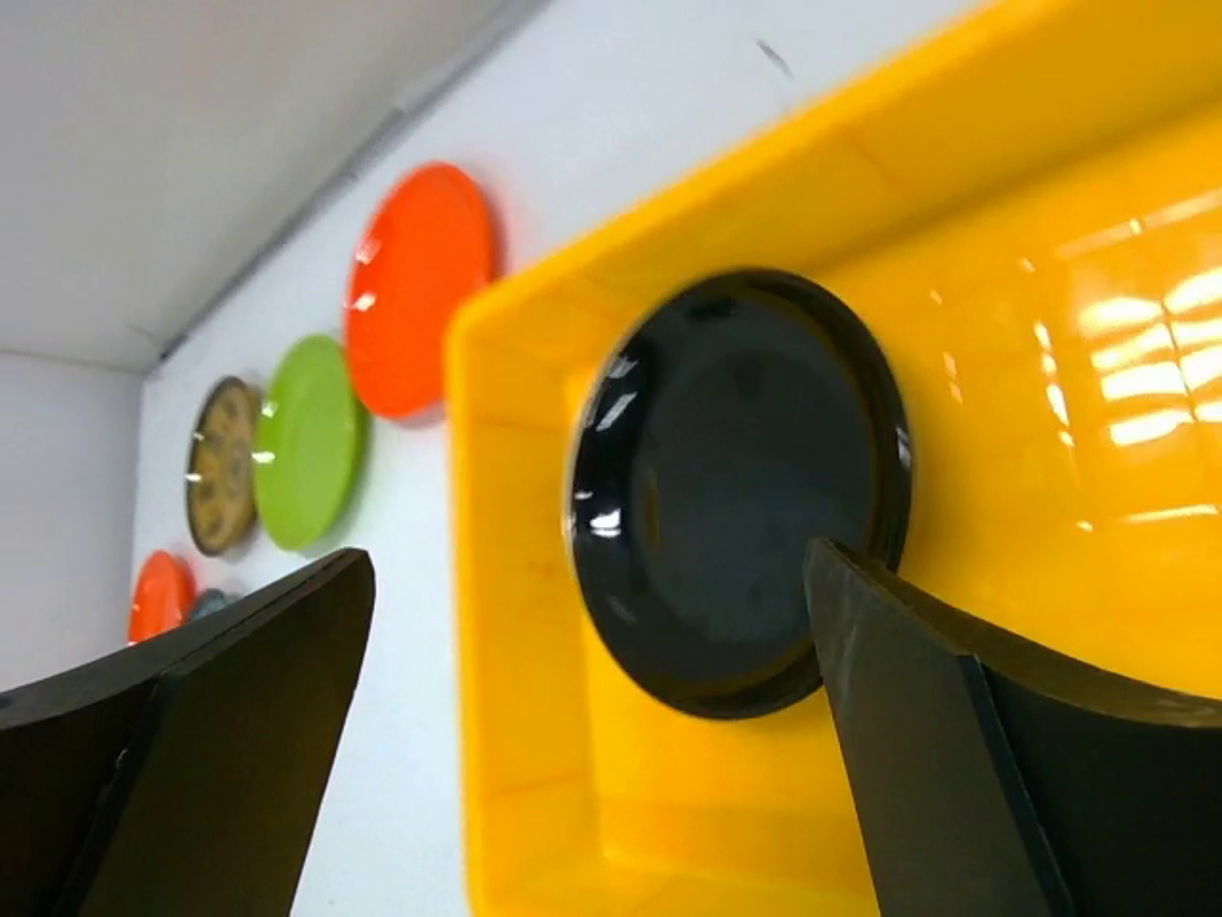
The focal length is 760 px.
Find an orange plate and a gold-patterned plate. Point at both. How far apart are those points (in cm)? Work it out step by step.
Orange plate: at (426, 253), depth ≈ 44.7 cm
Gold-patterned plate: at (218, 463), depth ≈ 65.4 cm
Gap across the image ≈ 26.5 cm
Depth gap = 65.4 - 44.7 = 20.7 cm
Straight-line distance = √(gap across the image² + depth gap²) = √(26.5² + 20.7²) = 33.6 cm
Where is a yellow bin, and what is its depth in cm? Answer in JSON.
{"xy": [1007, 195], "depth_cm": 22.5}
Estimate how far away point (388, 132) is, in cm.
51.6
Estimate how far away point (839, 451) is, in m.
0.230
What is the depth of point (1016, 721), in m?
0.071
